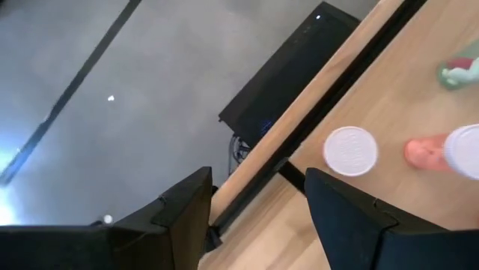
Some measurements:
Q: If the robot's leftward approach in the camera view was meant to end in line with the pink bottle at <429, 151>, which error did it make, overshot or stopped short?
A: Overshot
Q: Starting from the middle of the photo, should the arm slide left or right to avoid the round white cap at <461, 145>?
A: Left
